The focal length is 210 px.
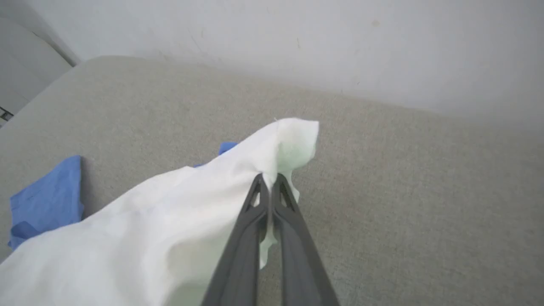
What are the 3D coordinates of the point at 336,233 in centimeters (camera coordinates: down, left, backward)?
(7.6, -6.3, -19.7)

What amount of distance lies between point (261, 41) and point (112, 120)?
0.299 m

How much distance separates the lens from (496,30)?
255mm

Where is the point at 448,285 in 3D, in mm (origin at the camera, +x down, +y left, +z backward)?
(110, -148, -166)

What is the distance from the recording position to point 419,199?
0.209 m

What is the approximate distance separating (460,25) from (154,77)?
0.496 meters

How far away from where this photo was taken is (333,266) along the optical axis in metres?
0.181

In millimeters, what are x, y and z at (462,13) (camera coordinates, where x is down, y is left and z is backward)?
(-181, -250, -256)

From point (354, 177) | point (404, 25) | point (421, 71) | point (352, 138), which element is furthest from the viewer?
point (421, 71)

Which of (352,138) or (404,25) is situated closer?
(352,138)

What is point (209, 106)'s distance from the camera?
324mm

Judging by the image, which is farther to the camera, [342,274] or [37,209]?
[37,209]

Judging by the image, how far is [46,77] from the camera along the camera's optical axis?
84.3 cm

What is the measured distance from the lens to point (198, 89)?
0.354 metres

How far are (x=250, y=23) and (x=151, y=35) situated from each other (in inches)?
11.56

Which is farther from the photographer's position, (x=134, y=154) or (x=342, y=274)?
(x=134, y=154)

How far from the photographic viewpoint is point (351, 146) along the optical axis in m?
0.254

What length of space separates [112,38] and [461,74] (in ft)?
2.671

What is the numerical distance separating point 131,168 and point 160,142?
48 mm

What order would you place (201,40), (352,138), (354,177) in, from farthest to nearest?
(201,40), (352,138), (354,177)

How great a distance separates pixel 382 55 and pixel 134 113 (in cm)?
41.5

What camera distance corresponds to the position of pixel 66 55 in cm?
76.6

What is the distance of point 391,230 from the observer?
0.194 m
